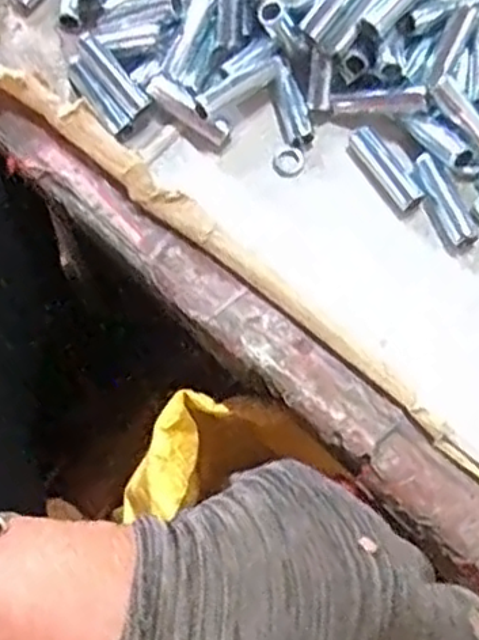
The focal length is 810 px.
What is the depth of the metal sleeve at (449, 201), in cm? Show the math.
Endpoints: (419, 155), (468, 247)
Physical size ≈ 4.5 cm
Apparent size = √((468 - 419)² + (247 - 155)²) = 104 px
Depth = focal length · physical size / apparent size = 810 · 4.5 / 104 = 35.0 cm
